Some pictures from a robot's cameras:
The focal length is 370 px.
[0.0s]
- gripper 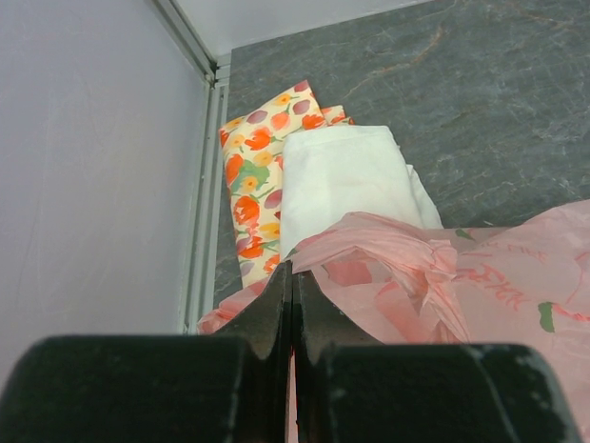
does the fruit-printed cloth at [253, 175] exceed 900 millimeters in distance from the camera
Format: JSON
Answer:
{"value": false}
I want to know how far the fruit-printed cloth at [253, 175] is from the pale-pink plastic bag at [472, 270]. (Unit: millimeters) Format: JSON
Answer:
{"value_mm": 292}
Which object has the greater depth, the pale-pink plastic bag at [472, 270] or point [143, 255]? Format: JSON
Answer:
{"value": "point [143, 255]"}
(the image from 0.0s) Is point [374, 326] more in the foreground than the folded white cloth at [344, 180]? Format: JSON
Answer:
{"value": true}
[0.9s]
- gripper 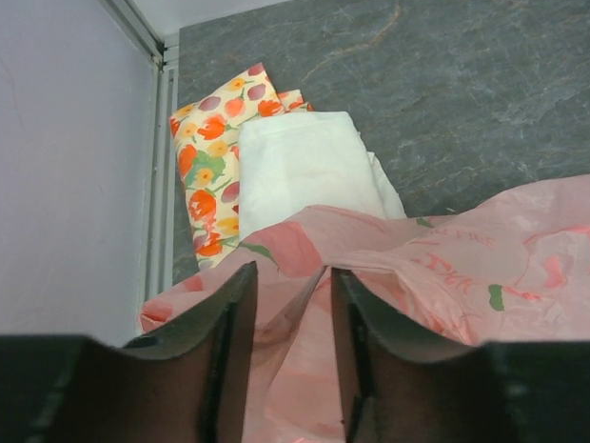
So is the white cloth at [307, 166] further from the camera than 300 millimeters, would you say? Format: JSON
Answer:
{"value": true}
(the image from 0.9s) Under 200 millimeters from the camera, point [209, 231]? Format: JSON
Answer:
{"value": false}
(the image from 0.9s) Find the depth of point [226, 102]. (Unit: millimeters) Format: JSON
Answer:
{"value_mm": 503}
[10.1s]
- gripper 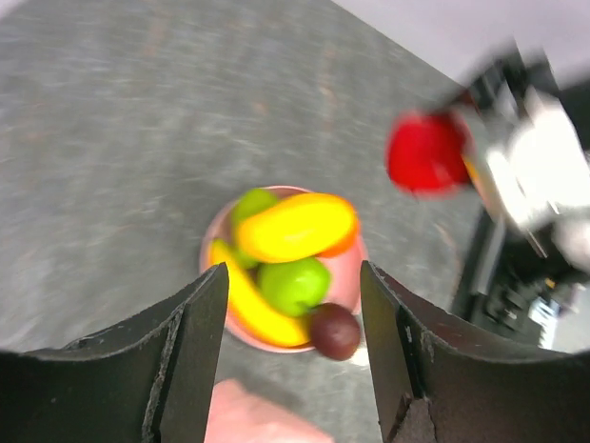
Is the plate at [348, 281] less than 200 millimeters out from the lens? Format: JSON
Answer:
{"value": false}
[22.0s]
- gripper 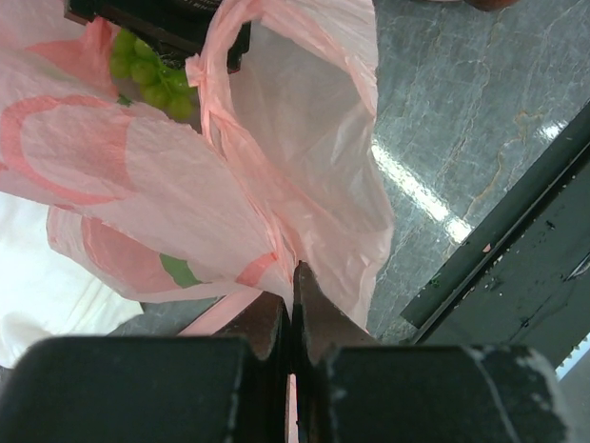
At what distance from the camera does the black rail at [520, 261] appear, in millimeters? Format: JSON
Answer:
{"value_mm": 343}
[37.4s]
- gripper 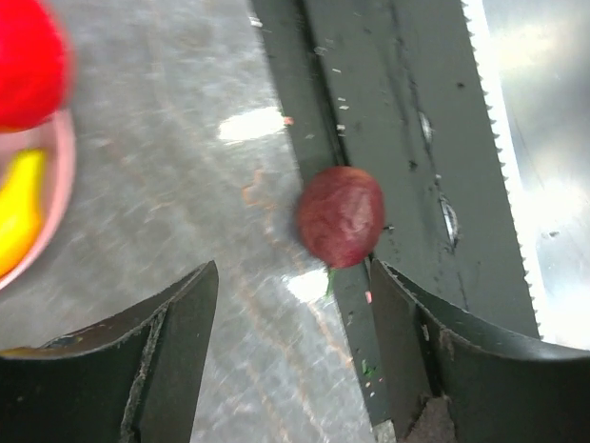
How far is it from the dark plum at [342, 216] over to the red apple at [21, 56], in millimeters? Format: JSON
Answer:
{"value_mm": 174}
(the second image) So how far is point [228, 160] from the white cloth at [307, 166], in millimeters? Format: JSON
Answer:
{"value_mm": 109}
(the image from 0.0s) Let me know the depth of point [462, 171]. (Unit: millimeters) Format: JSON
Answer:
{"value_mm": 463}
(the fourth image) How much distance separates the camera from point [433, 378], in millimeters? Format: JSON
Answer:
{"value_mm": 31}
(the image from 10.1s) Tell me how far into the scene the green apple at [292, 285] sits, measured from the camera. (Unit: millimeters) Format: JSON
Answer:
{"value_mm": 383}
